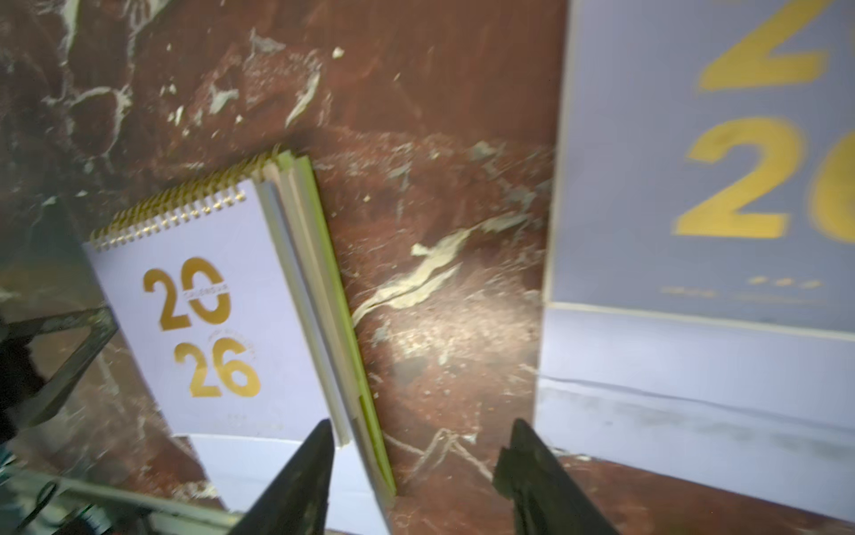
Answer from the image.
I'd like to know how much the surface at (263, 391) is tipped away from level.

About 3 deg.

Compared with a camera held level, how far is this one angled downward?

About 66 deg.

